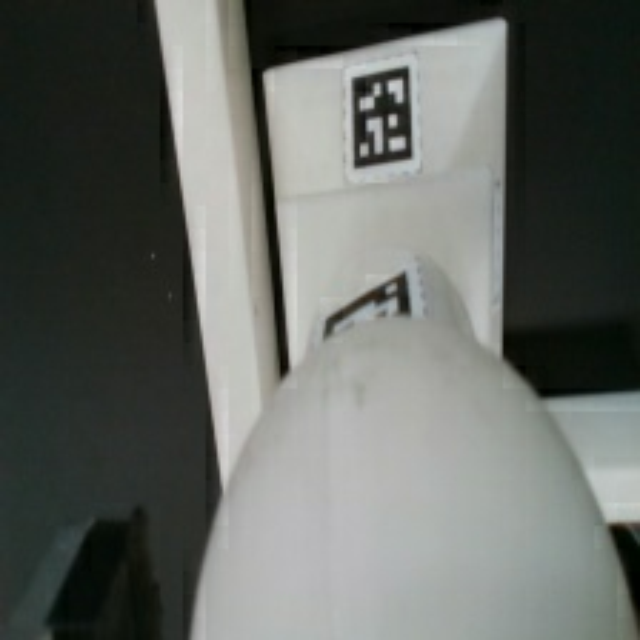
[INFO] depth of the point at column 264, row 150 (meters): 0.183
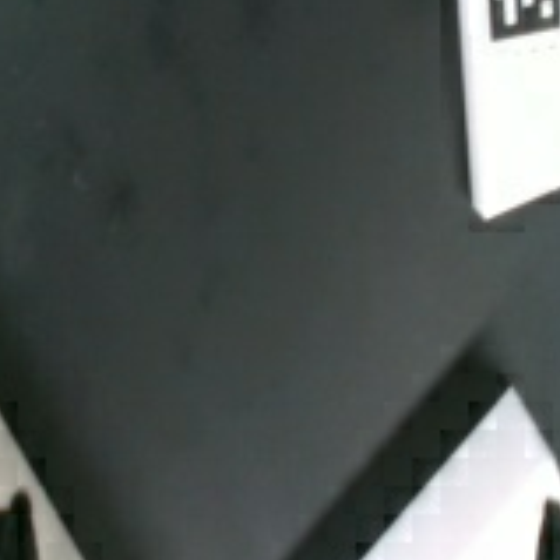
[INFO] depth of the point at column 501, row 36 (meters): 0.176
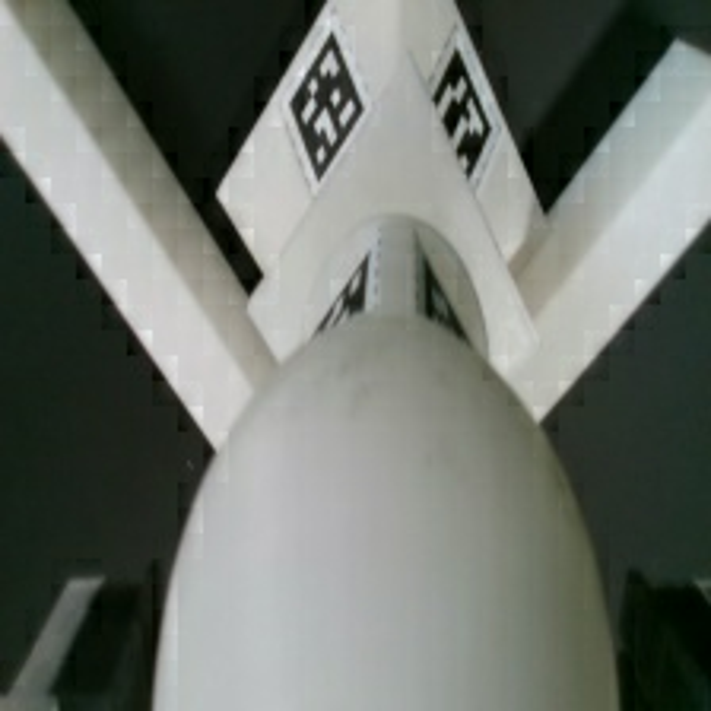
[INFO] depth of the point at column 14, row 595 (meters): 0.238
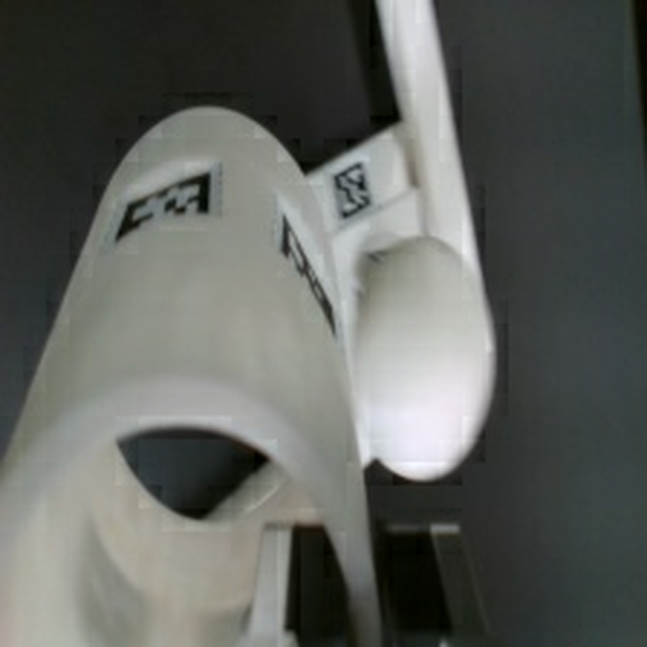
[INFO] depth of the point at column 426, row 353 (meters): 0.183
